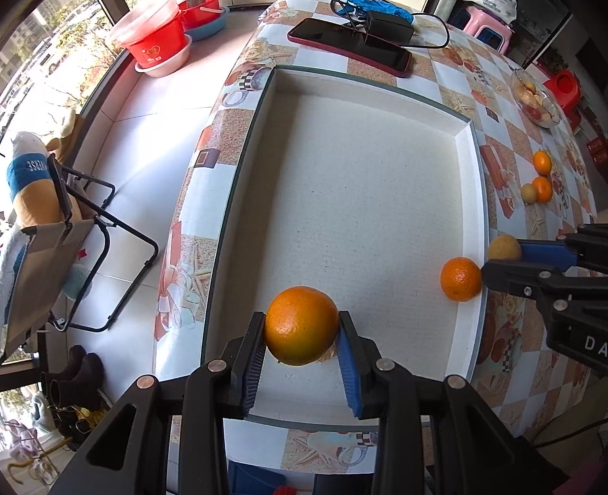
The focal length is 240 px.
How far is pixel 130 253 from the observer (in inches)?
29.20

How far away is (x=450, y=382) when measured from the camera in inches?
2.38

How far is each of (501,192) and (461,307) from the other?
6.02 inches

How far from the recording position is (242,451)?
154 mm

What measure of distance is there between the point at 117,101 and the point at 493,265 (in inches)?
59.29

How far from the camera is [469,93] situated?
9.46 inches

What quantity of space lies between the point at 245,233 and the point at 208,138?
0.347ft

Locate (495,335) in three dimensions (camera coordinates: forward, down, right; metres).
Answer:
(0.184, 0.089, 0.202)

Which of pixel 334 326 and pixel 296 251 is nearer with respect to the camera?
pixel 334 326

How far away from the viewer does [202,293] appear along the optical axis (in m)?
0.177

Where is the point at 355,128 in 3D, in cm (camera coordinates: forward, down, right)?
(21.0, -11.4, 4.9)

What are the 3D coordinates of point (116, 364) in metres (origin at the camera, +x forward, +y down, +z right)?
(0.662, 0.449, -0.734)

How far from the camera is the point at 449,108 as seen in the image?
0.615 ft

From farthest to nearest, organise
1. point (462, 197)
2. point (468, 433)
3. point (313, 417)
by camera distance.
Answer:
1. point (462, 197)
2. point (313, 417)
3. point (468, 433)

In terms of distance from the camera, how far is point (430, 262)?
19.1cm

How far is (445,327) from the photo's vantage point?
18.3 centimetres

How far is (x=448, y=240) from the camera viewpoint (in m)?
0.196

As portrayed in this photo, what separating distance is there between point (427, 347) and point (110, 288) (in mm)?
1009

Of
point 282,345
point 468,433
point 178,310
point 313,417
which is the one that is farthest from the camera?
point 178,310

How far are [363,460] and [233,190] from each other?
258mm

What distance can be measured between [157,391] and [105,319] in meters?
0.992

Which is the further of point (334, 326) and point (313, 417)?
point (313, 417)
